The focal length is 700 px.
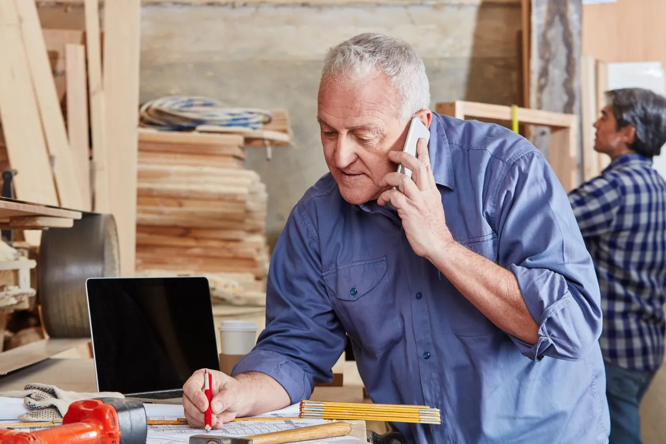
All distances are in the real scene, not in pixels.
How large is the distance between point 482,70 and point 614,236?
1696 mm

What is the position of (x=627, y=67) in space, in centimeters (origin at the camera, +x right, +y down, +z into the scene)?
(184, -96, 441)

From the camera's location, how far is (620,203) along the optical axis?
3.41 m

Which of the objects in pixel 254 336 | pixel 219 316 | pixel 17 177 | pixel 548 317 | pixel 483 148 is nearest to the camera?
pixel 548 317

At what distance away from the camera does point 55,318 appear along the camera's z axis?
2948 millimetres

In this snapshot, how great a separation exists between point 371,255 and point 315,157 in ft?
9.82

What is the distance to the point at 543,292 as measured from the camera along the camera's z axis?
146cm

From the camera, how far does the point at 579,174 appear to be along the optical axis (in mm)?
4432

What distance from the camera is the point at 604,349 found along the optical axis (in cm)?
355

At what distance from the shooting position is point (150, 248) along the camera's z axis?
462 cm

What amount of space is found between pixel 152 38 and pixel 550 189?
379 centimetres

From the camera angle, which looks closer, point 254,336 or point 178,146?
point 254,336

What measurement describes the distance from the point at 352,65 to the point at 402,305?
1.92 ft

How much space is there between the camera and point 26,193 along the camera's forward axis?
3825mm

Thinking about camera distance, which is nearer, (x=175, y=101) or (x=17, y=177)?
(x=17, y=177)

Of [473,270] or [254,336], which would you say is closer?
[473,270]

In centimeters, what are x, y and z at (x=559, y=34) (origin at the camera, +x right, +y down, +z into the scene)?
(142, -117, 441)

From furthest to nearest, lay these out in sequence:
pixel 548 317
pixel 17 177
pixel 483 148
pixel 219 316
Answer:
pixel 219 316
pixel 17 177
pixel 483 148
pixel 548 317

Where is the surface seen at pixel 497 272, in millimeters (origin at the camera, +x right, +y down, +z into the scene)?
(350, 108, 1505)

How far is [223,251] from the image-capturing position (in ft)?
15.0

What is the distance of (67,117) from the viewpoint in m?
4.51

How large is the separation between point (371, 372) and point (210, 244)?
295cm

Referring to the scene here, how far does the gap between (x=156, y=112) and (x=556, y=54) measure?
8.52 ft
